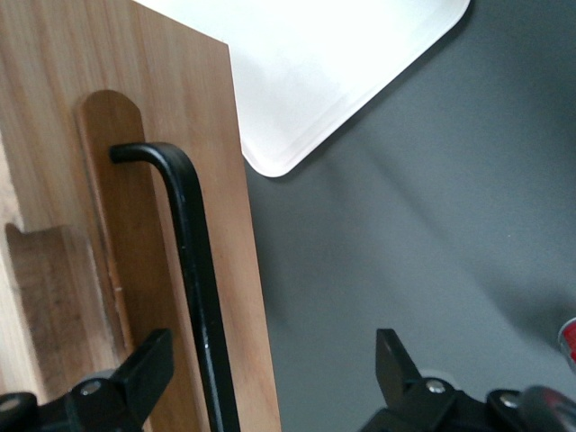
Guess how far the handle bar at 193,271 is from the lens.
5.1 in

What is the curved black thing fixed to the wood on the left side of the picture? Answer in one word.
Handle

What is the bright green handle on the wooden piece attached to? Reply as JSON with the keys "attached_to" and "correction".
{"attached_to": "a strip of darker wood on the wooden piece", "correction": "the handle is black, not bright green"}

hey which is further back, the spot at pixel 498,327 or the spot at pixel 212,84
the spot at pixel 498,327

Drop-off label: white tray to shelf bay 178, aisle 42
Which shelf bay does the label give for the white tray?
Shelf bay 178

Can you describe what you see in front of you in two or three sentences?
A wooden piece with a black bar handle fills the left side of the view, resting over a plain grey surface. A white, tray-like object with rounded corners lies at the top, and part of a red and silvery object shows at the right edge. My two black gripper fingers are visible along the bottom.

